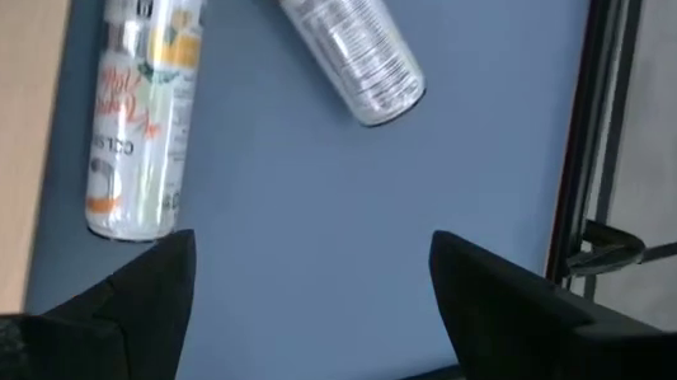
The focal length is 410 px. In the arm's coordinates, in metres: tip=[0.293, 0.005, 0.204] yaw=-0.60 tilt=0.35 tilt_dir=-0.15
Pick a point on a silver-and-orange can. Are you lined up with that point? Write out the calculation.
Silver-and-orange can: at (140, 101)
Spot straight below the gripper: (208, 146)
Offset right in the image ≈ -0.045 m
Offset up in the image ≈ 0.034 m
Image right, in the arm's axes = (cos(yaw), sin(yaw)) = (cos(-0.60), sin(-0.60)) = (0.825, -0.565)
Image up, in the arm's axes = (-sin(yaw), cos(yaw)) = (0.565, 0.825)
Move = offset right × image right + offset up × image up = -0.045 × (0.825, -0.565) + 0.034 × (0.565, 0.825) = (-0.018, 0.053) m
New position = tip + move = (0.293, 0.005) + (-0.018, 0.053) = (0.275, 0.058) m
Distance to move = √((-0.018)² + 0.053²) = 0.056 m
Lined up (within 0.02 m)? 0.056 ≥ 0.02, so no
